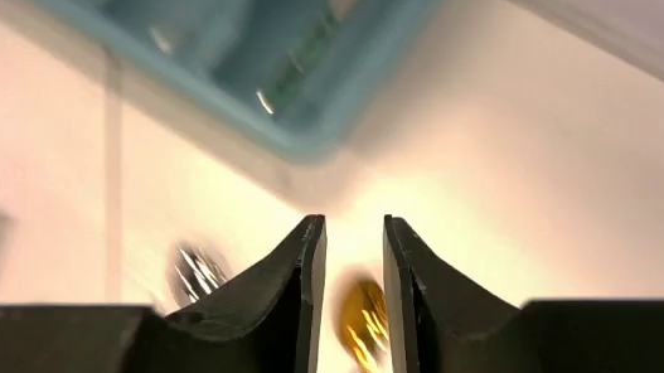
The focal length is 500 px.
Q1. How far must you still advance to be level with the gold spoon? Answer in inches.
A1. 3.1 inches

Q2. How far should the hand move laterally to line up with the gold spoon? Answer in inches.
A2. right: 0.3 inches

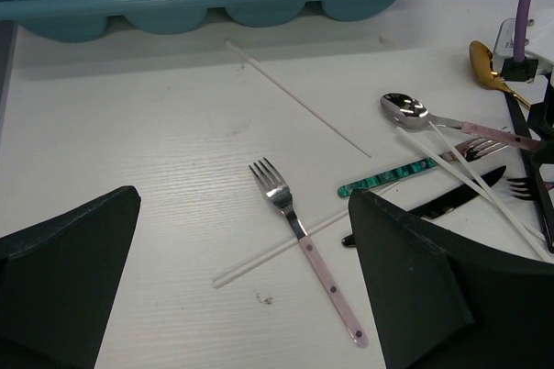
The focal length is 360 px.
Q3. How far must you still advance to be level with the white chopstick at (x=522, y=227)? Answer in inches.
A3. 4.1 inches

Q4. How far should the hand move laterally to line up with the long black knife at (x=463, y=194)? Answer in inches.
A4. right: 9.3 inches

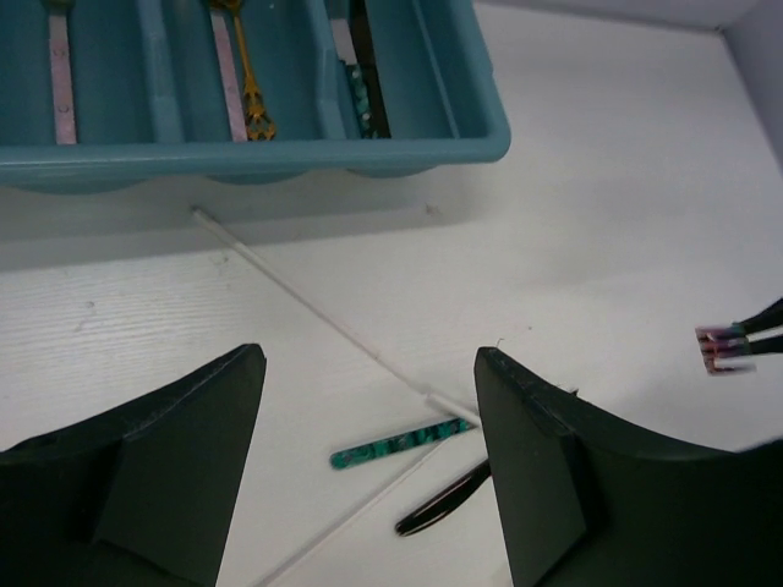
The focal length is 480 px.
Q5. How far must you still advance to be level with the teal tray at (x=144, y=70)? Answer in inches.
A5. 9.6 inches

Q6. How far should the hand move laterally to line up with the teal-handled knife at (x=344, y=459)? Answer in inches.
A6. left: 1.0 inches

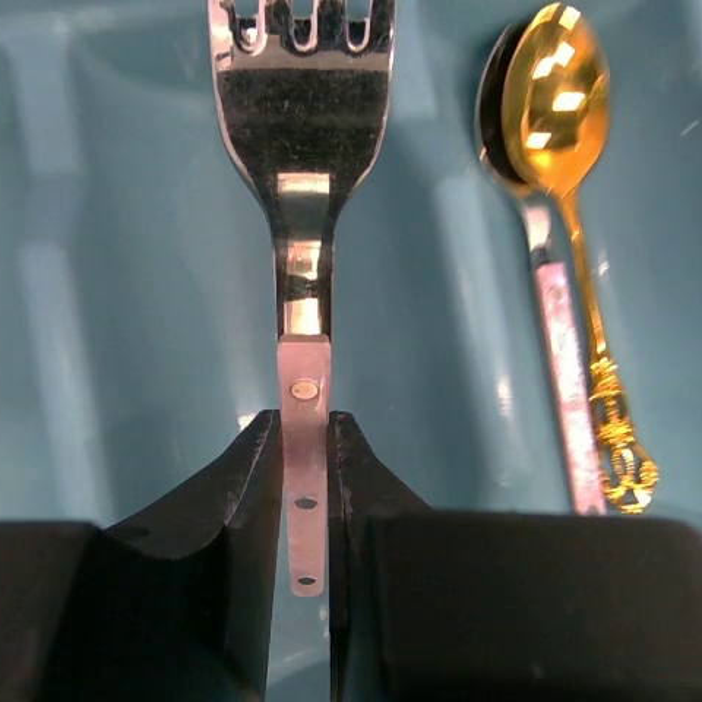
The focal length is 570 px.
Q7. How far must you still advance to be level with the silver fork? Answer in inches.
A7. 0.6 inches

